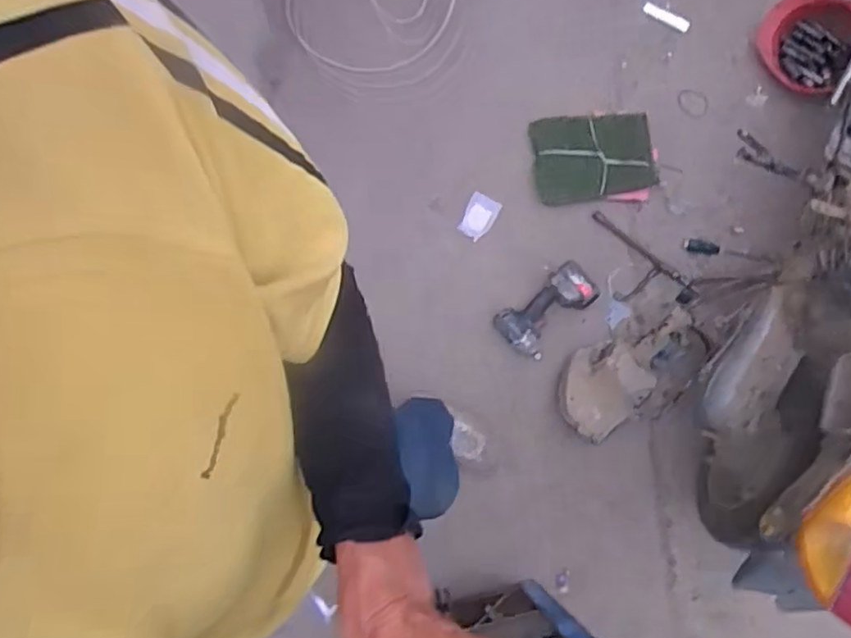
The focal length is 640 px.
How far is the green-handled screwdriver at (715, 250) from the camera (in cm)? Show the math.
Edge pixels: (682, 247), (772, 257)
True span parallel to the image plane ≈ 22.6 cm
Span in the image = sqrt((772 - 682)^2 + (257 - 247)^2) = 91 px
Depth = focal length * true span / span in the image = 640 * 22.6 / 91 = 158.9 cm
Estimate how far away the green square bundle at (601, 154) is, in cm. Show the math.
Edge pixels: (532, 161), (655, 161)
True span parallel to the image plane ≈ 31.3 cm
Span in the image = 655 - 532 = 123 px
Depth = focal length * true span / span in the image = 640 * 31.3 / 123 = 162.9 cm
